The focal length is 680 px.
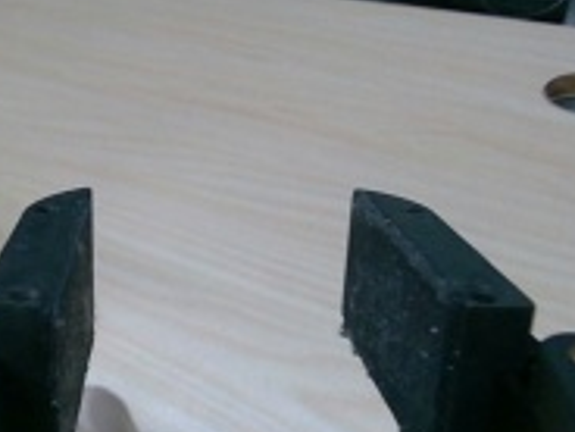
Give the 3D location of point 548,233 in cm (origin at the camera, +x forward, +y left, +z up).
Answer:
(36.0, -12.5, -0.8)

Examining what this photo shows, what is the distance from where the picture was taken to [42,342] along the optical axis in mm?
67

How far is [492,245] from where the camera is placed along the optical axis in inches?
13.95

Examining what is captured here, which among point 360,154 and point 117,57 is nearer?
point 360,154

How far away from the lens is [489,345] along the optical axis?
0.08m

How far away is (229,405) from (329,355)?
50mm

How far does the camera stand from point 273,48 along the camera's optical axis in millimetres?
523

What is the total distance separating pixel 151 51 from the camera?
53.3cm

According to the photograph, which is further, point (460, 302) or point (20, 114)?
point (20, 114)

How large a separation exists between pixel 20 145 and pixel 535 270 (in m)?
0.32

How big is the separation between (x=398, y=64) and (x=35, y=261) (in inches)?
17.56

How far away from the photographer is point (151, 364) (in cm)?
30.2

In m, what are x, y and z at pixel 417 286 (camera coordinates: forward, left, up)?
(0.083, -0.014, -0.008)

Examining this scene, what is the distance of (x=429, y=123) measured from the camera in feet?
1.43

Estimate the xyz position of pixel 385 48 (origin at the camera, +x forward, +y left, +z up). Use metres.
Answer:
(0.512, -0.069, 0.122)

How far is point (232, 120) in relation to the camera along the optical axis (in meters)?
0.45

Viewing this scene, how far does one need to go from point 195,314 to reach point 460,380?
25.6 centimetres

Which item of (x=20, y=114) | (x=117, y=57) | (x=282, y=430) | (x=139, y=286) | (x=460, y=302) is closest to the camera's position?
(x=460, y=302)

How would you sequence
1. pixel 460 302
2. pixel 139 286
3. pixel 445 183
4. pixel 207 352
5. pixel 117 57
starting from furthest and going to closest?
pixel 117 57 → pixel 445 183 → pixel 139 286 → pixel 207 352 → pixel 460 302

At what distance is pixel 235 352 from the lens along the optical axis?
30.8 centimetres

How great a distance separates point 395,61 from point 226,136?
5.58 inches

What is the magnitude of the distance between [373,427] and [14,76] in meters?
0.39
